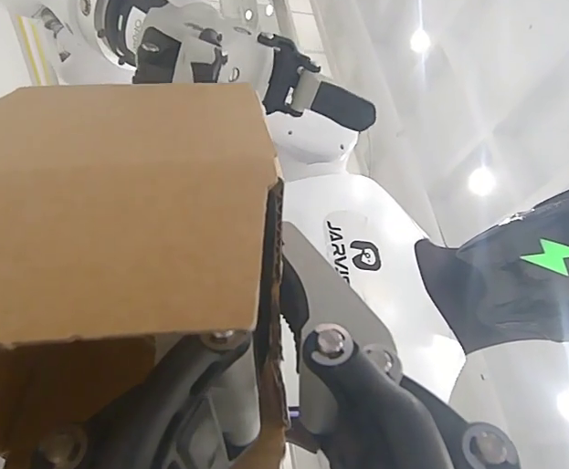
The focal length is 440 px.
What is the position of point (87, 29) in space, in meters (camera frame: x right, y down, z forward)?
(-0.124, -0.129, 0.267)

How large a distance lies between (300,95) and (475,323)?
0.362 metres

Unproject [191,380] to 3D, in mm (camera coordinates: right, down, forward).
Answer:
(-17, 27, 81)

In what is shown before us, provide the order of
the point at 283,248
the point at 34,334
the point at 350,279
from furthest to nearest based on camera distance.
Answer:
the point at 350,279 → the point at 283,248 → the point at 34,334

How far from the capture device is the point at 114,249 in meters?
0.065

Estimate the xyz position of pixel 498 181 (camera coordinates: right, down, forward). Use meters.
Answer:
(2.115, -0.528, 4.306)

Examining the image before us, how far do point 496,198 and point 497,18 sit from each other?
5.807 ft

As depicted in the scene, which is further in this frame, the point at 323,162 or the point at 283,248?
the point at 323,162

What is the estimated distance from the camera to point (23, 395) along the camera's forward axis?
11.0 cm

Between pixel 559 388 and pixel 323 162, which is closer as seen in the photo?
pixel 323 162

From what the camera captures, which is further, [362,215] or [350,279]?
[362,215]

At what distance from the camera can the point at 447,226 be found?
188.80 inches

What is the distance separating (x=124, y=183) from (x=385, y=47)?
5.949 meters

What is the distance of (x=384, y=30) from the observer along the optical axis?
17.761ft

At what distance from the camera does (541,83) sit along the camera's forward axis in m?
3.964

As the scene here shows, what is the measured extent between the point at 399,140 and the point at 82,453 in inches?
216.41

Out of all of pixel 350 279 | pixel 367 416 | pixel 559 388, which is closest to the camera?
pixel 367 416

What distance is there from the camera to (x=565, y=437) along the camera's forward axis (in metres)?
3.736

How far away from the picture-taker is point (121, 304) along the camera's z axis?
0.194 ft

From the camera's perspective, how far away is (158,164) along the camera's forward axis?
7.9 cm

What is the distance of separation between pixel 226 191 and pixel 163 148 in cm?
1.9

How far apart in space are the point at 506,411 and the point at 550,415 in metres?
0.421

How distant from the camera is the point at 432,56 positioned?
4.840 m
